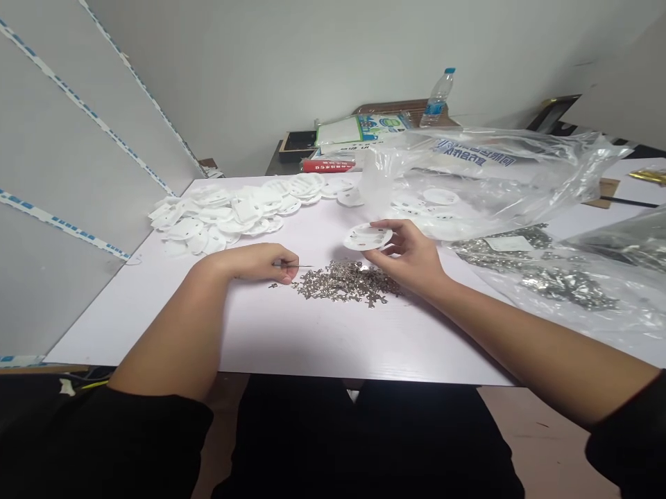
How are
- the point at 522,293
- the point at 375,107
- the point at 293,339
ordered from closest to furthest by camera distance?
1. the point at 293,339
2. the point at 522,293
3. the point at 375,107

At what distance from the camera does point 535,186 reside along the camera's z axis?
0.426 m

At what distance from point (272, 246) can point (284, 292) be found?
0.103m

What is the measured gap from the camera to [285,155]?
90.8cm

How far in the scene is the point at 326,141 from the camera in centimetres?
89.9

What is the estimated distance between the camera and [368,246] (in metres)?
0.298

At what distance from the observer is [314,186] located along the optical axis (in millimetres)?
468

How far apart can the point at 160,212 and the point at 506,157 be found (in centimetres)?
72.6

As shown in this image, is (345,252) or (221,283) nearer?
(221,283)

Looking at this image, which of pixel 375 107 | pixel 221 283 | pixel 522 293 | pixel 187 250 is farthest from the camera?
pixel 375 107

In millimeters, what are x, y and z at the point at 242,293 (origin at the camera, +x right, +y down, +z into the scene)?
(-145, 93, 330)

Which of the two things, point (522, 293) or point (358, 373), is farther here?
point (522, 293)

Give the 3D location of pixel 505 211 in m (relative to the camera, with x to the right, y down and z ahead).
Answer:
(0.309, -0.092, 0.447)

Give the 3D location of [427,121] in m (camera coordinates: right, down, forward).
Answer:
(0.377, -0.701, 0.958)

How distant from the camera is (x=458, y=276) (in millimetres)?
374

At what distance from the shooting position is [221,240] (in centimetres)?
38.7

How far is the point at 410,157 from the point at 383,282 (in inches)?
13.51

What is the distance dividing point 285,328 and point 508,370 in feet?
0.835

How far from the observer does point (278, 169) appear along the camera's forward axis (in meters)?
0.882

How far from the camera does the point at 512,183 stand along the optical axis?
0.447 meters

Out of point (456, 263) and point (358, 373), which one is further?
point (456, 263)

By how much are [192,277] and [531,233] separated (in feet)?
1.830

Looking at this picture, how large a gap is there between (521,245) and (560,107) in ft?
3.920
